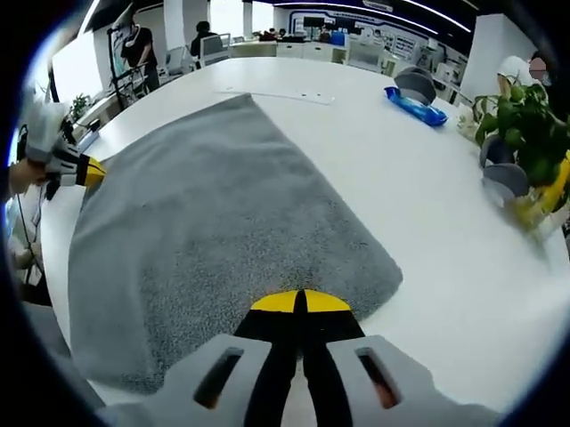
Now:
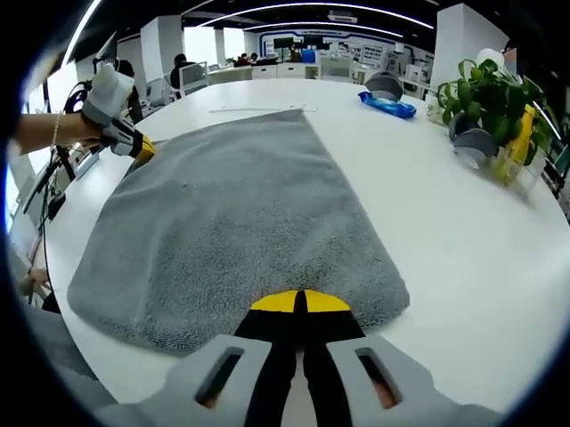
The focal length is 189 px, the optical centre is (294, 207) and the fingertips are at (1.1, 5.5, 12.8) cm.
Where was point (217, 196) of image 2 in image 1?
[181, 209]
